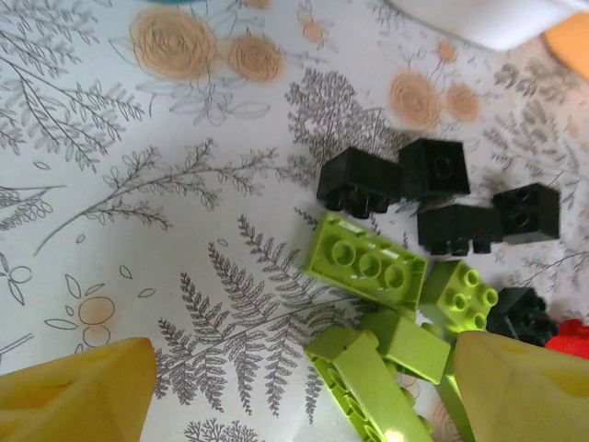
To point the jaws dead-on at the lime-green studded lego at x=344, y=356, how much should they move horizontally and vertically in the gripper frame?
1.7 centimetres right; 4.1 centimetres down.
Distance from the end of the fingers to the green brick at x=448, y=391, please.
13.5 centimetres.
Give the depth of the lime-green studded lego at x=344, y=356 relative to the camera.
14.5 centimetres.
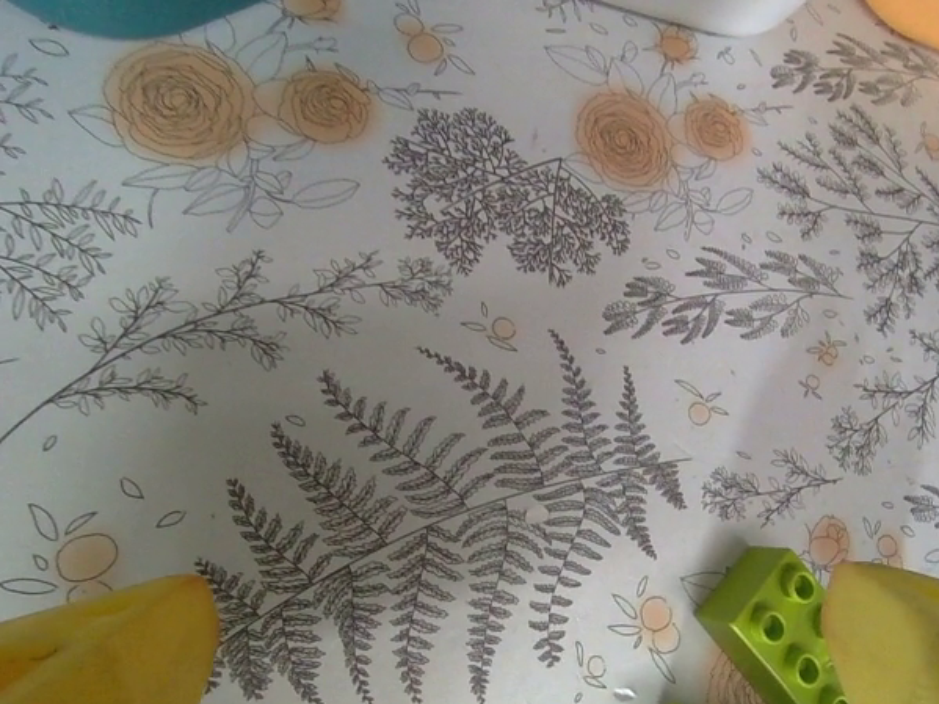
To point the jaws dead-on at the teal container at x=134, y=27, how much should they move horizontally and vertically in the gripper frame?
10.7 centimetres left; 8.6 centimetres up.
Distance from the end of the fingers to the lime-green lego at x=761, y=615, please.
11.2 centimetres.
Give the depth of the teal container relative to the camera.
17.0 centimetres.
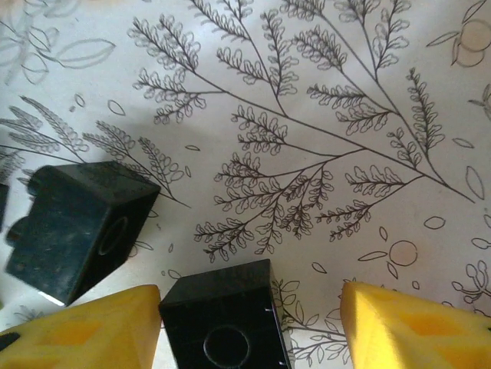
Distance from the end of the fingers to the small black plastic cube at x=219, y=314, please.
1.5 centimetres.
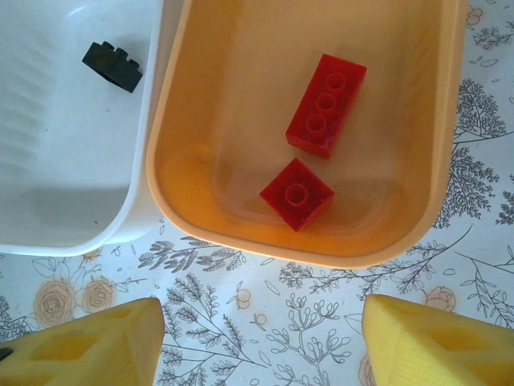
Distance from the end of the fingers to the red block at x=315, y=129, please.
14.6 centimetres.
